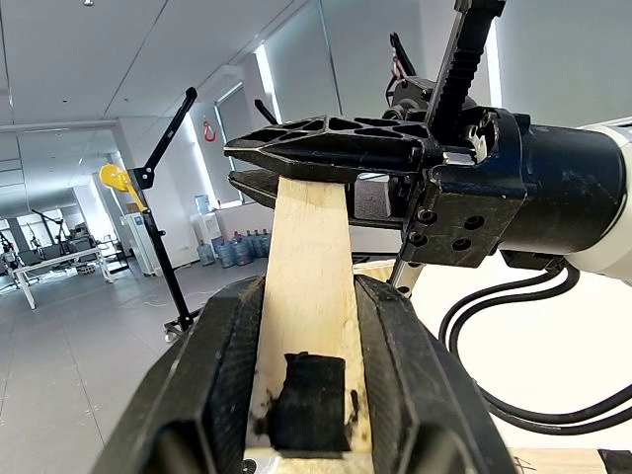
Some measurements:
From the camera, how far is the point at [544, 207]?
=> approximately 0.119 m
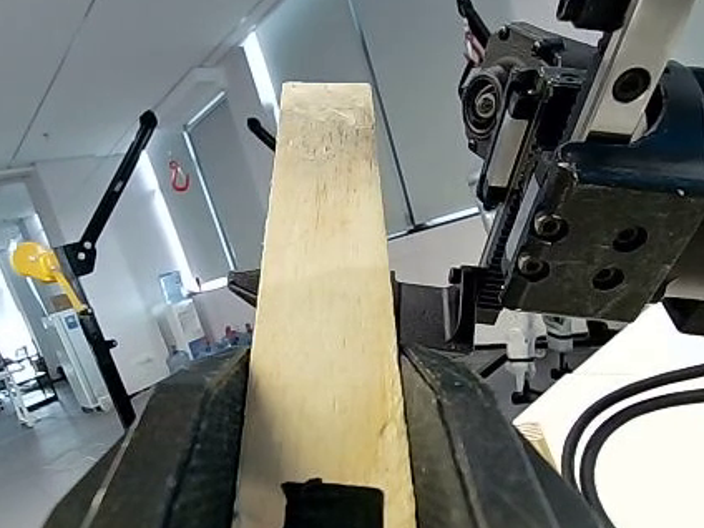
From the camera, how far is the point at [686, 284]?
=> approximately 0.140 m
